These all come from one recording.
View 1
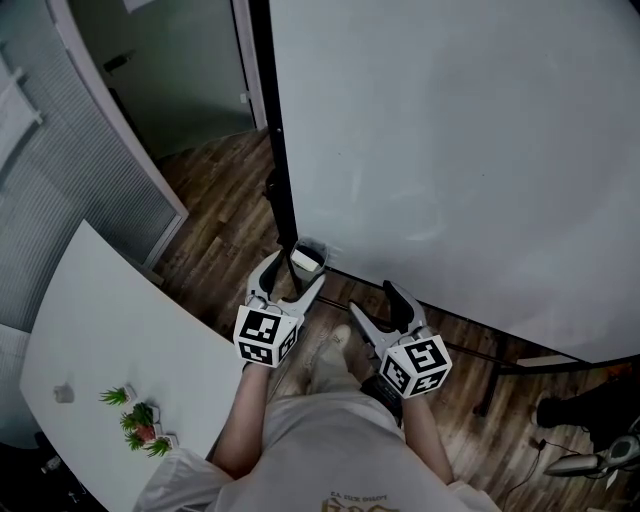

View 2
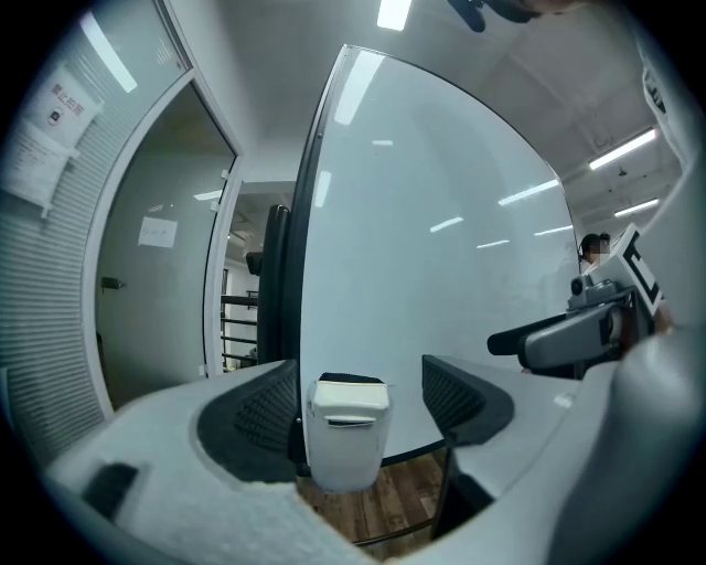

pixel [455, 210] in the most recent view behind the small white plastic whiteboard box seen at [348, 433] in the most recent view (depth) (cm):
11.5
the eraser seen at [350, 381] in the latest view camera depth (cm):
11.6
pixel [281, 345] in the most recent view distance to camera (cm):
14.1
